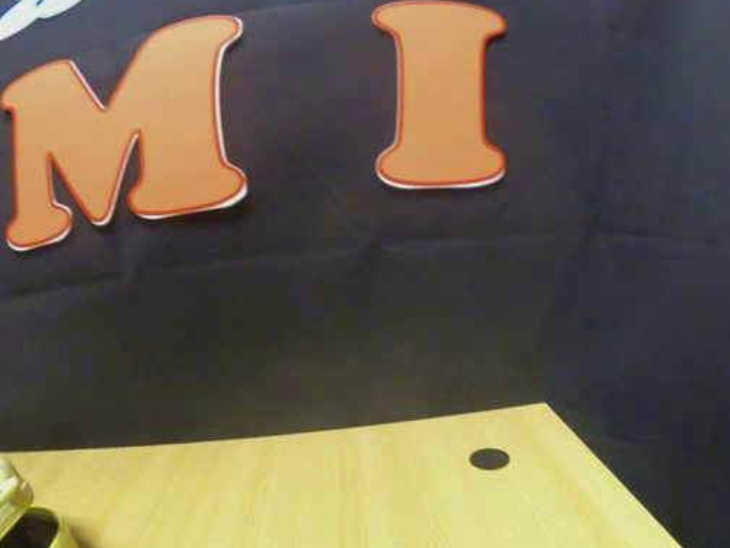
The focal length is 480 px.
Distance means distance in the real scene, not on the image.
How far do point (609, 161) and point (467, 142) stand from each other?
20.6cm

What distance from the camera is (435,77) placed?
1.776 feet

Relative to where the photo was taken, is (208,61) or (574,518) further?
(208,61)

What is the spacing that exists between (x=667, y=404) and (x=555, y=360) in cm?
20.5

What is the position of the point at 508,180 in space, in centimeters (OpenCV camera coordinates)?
(18.0, -14.6, 57.9)

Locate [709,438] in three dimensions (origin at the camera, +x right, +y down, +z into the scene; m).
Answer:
(0.513, 0.250, 0.512)

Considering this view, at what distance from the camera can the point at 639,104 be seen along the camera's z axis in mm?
553

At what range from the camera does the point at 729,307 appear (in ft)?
1.611

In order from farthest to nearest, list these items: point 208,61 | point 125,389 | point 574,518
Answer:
point 125,389
point 208,61
point 574,518

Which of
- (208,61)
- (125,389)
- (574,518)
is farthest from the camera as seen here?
(125,389)

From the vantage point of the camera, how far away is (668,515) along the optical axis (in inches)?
21.98

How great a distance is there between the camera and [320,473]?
53.9 cm

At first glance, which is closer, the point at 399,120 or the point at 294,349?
the point at 399,120

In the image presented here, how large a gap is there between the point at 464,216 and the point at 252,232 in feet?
0.877

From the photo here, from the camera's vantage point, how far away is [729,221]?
482 mm

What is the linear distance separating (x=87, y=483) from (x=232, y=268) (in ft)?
1.400

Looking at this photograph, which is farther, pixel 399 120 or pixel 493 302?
pixel 493 302

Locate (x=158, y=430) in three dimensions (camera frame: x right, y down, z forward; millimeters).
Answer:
(-329, 253, 635)

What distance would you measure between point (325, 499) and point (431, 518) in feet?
0.429

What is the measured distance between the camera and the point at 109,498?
50.4 cm

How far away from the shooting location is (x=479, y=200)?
1.915ft

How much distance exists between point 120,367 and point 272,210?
0.336m

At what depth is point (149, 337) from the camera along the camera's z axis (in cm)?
59.7
